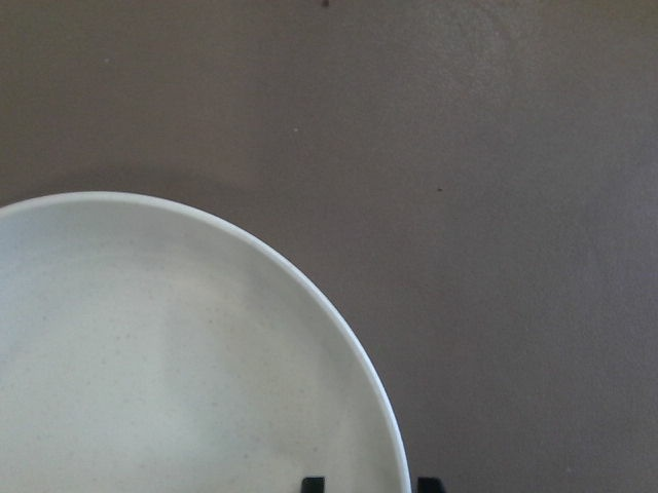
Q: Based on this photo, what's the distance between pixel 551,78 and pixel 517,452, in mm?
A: ~133mm
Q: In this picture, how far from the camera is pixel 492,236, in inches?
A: Estimated at 6.7in.
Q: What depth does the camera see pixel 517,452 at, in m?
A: Approximately 0.166m.
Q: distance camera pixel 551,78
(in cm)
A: I'd estimate 17.0cm.
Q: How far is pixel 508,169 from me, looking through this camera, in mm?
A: The camera is 170mm from pixel 508,169.
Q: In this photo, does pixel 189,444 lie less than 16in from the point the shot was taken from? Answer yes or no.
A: Yes.
